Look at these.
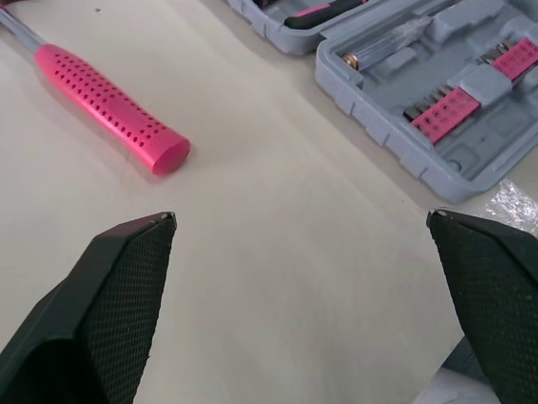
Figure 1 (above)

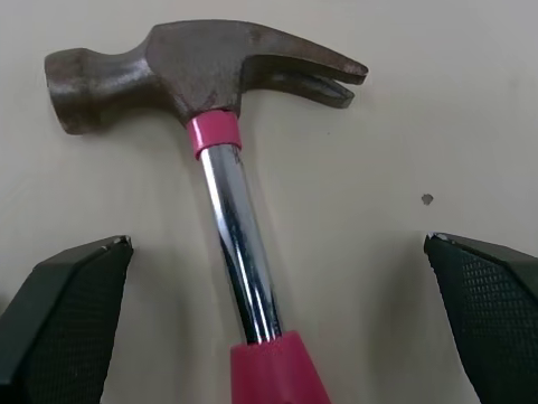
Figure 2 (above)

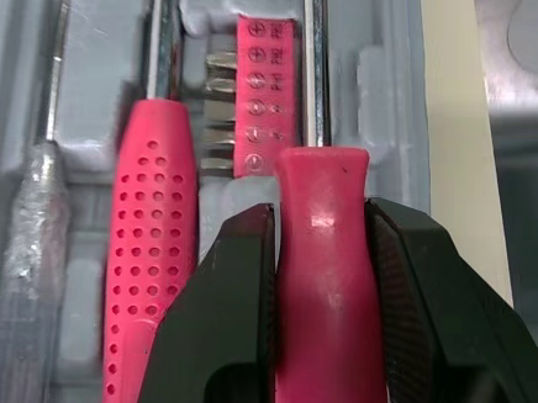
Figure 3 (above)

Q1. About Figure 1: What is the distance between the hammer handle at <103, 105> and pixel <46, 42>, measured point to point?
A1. 0.073 m or so.

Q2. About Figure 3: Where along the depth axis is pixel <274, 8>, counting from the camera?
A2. Depth: 0.137 m.

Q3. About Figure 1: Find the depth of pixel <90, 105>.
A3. That's 0.191 m.

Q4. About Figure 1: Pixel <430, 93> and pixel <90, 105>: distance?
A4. approx 0.187 m

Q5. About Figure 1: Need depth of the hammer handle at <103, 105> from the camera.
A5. Close to 0.189 m.

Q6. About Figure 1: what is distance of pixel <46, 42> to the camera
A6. Close to 0.219 m.

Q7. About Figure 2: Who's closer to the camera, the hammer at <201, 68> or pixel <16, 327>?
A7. Pixel <16, 327> is closer to the camera.

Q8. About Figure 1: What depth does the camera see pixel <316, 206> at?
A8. The depth is 0.185 m.

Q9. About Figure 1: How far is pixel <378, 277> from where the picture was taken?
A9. Roughly 0.172 m from the viewpoint.

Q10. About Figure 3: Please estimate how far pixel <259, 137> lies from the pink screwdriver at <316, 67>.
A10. Roughly 0.026 m in a straight line.

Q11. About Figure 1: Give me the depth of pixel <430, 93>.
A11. About 0.215 m from the camera.

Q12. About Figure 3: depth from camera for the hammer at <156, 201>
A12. I'd estimate 0.127 m.

